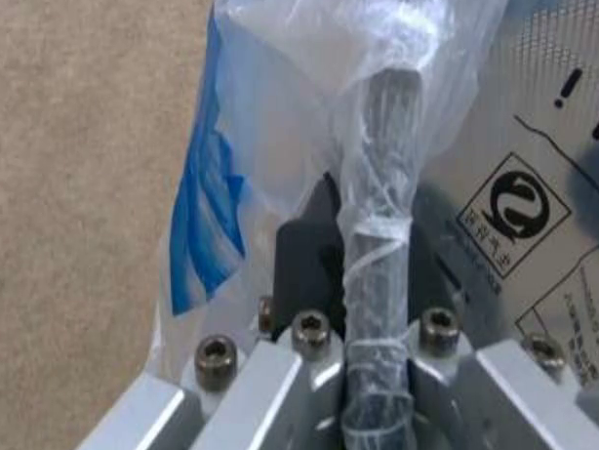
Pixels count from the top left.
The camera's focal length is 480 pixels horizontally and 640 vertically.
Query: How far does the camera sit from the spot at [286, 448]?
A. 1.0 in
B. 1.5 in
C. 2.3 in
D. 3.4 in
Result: D.
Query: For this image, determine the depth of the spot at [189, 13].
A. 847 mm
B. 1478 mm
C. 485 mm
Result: C.
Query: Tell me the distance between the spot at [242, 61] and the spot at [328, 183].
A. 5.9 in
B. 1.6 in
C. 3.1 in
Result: B.
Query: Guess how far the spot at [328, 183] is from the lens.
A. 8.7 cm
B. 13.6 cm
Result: B.
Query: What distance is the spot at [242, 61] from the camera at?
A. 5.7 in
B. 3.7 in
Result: A.
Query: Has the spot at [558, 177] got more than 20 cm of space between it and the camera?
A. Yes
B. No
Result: A.
